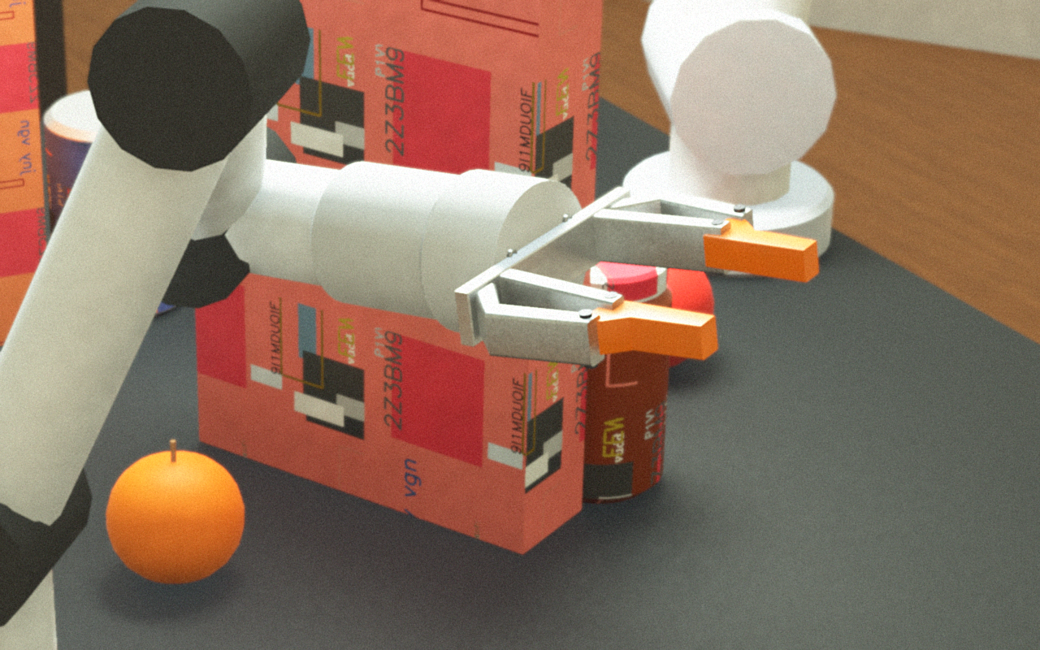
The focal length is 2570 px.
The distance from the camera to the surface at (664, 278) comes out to 4 ft.
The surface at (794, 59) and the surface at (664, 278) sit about 1 ft from each other.
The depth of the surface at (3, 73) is 4 ft.
